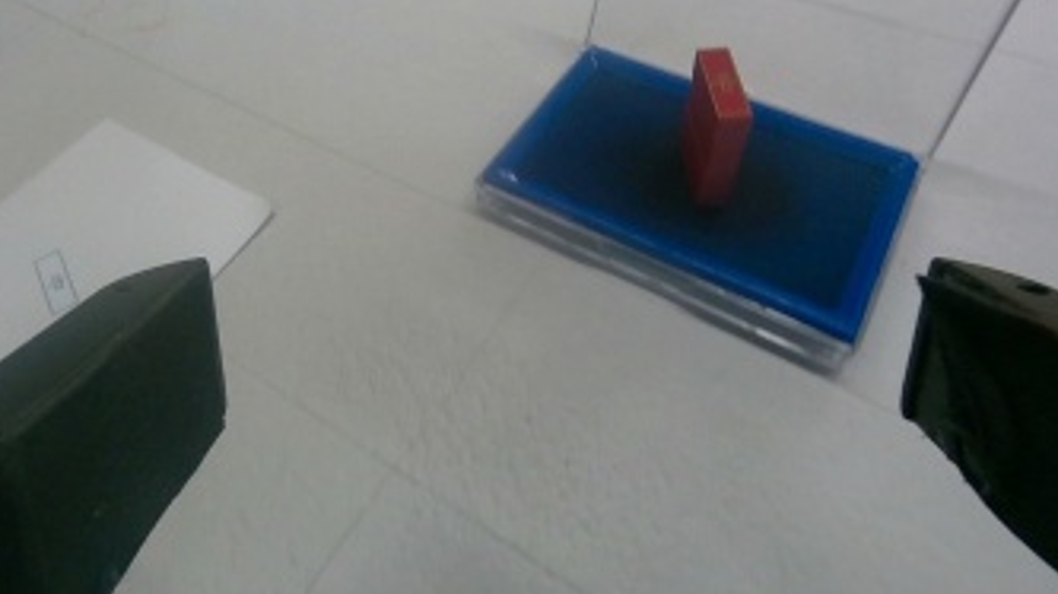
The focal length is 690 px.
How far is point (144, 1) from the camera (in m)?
0.361
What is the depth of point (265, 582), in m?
0.191
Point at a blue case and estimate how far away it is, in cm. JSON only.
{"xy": [808, 243], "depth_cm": 22.7}
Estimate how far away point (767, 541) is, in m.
0.189
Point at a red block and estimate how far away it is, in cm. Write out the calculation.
Position in the image: (719, 125)
Edges: (718, 49), (718, 204)
Span in pixels = 204 − 49 = 155 px
Real span ≈ 5.1 cm
Distance = focal length × real span / span in pixels = 690 × 5.1 / 155 = 22.7 cm
